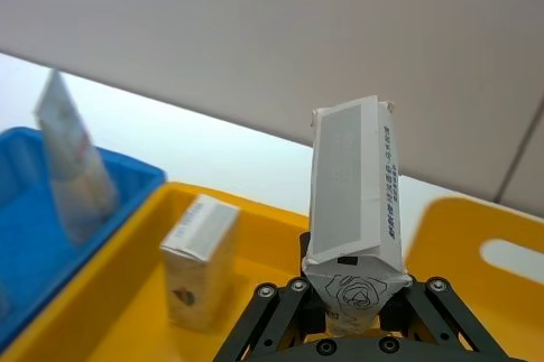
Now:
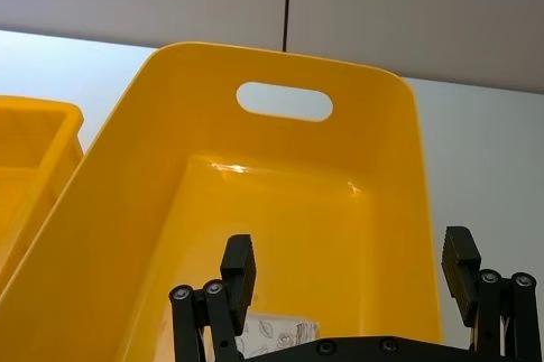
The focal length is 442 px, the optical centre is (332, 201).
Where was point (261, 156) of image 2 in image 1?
[483, 303]
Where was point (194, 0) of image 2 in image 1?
[428, 135]
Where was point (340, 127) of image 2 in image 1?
out of view
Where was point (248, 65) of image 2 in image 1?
[510, 230]
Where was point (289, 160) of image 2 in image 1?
[511, 314]
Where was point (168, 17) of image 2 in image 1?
[399, 144]
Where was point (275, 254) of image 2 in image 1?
out of view
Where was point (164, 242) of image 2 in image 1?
out of view
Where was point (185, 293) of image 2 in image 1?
on the gripper
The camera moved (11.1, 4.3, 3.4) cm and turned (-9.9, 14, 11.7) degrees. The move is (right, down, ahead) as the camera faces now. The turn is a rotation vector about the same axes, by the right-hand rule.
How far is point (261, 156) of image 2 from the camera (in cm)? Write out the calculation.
In image 1: (483, 303)
Lens distortion: small
Without the rotation = (483, 303) rotated by (9.9, -14, -11.7) degrees = (377, 202)
Disparity in x = 377 − 261 = 116 px
Pixels from centre = 377 − 332 = 45 px
Depth = (focal length × move right − pixels from centre × move ahead) / disparity = (442 × 11.1 − 45 × 3.4) / 116 = (4906.2 − 153) / 116 = 4753.2 / 116 = 41.0 cm
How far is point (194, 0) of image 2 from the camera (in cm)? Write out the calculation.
In image 1: (428, 135)
Lens distortion: small
Without the rotation = (428, 135) rotated by (9.9, -14, -11.7) degrees = (297, 49)
Disparity in x = 297 − 194 = 103 px
Pixels from centre = 297 − 332 = -35 px
Depth = (focal length × move right − pixels from centre × move ahead) / disparity = (442 × 11.1 − (-35) × 3.4) / 103 = (4906.2 − (-119)) / 103 = 5025.2 / 103 = 48.8 cm
